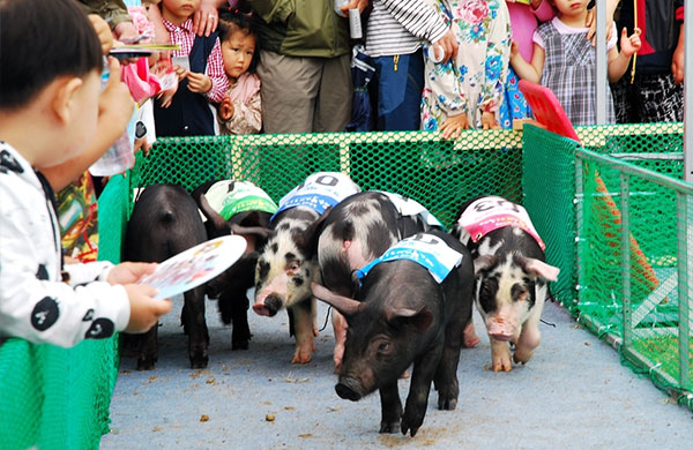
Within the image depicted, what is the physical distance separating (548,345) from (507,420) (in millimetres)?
1448

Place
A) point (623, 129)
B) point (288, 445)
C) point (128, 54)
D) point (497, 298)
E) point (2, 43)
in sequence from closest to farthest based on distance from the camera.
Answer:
point (2, 43), point (128, 54), point (288, 445), point (497, 298), point (623, 129)

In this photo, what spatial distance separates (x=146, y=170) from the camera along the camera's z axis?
26.3 ft

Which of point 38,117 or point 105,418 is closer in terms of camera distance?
point 38,117

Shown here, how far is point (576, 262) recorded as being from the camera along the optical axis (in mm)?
6980

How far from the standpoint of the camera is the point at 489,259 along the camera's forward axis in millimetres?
5875

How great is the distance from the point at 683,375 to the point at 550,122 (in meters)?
2.76

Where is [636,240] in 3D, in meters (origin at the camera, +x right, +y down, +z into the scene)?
(1.75, 0.09, 6.50)

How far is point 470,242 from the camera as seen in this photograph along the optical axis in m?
6.29

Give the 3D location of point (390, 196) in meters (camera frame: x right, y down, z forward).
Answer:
(0.26, -0.16, 6.23)

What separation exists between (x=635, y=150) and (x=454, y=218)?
1.46m

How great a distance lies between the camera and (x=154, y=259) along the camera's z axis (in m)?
6.09

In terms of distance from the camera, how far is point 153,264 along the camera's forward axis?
9.09ft

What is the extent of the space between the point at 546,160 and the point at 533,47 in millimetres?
1816

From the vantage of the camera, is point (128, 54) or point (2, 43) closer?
point (2, 43)

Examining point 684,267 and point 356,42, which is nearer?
point 684,267

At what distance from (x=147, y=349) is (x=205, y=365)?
34cm

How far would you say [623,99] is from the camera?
30.1 ft

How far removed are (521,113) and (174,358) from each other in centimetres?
378

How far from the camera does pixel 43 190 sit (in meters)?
2.35

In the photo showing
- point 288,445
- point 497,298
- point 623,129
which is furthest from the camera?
point 623,129

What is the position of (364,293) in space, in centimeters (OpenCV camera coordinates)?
(8, 31, 491)

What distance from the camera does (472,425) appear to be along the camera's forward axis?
5043 mm
